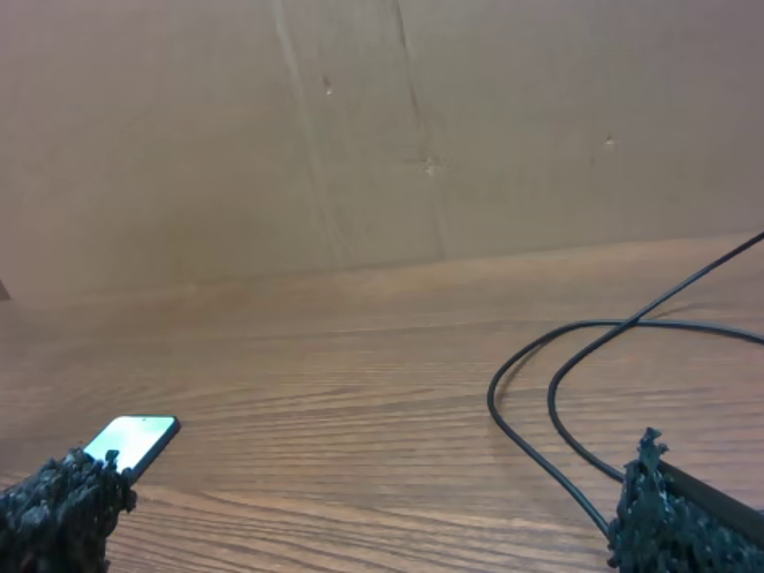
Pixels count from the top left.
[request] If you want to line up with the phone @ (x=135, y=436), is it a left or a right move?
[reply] Left
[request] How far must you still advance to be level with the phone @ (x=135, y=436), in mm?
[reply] ~282 mm
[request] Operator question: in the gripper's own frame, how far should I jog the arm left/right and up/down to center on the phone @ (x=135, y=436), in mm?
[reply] Left by 206 mm, down by 230 mm
